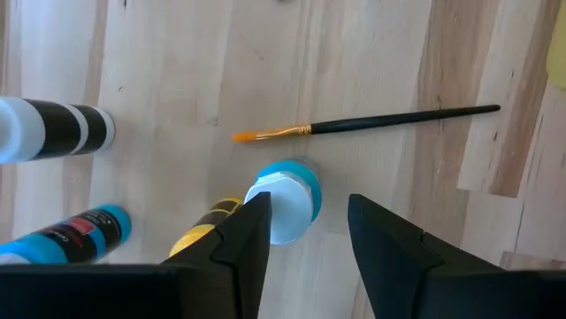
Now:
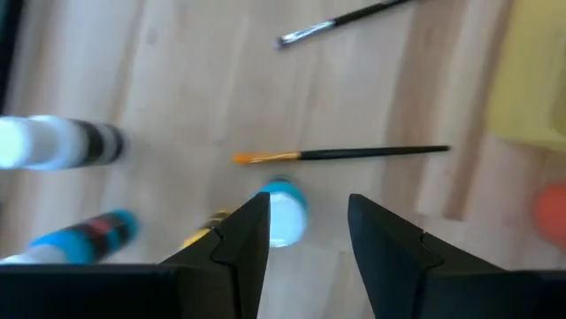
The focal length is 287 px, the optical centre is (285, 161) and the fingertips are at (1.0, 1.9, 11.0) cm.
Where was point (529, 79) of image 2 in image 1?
out of view
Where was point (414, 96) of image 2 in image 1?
[451, 46]
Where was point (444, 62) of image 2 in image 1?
out of view
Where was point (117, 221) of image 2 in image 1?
[104, 218]
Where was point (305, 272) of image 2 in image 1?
[323, 264]
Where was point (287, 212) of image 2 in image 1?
[296, 199]
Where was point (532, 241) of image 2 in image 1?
out of view
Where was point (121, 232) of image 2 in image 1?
[109, 231]
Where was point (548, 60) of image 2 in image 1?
out of view
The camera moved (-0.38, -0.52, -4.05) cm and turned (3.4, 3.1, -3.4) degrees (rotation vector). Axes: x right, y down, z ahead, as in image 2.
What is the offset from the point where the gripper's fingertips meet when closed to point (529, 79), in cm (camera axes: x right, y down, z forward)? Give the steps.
In image 1: out of view, so can't triangulate
Depth: about 22.6 cm
Right of the camera: about 19.5 cm
Down from the camera: about -6.6 cm
From the fingertips = (right, down, depth) - fingertips = (19.5, -6.6, 22.6) - (1.0, 1.9, 11.0) = (18.5, -8.5, 11.6) cm
Between the fingers? no
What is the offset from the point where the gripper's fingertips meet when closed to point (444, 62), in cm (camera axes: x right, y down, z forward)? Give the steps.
In image 1: out of view, so can't triangulate
Depth: about 24.4 cm
Right of the camera: about 13.7 cm
Down from the camera: about -8.5 cm
From the fingertips = (right, down, depth) - fingertips = (13.7, -8.5, 24.4) - (1.0, 1.9, 11.0) = (12.7, -10.4, 13.4) cm
Between the fingers? no
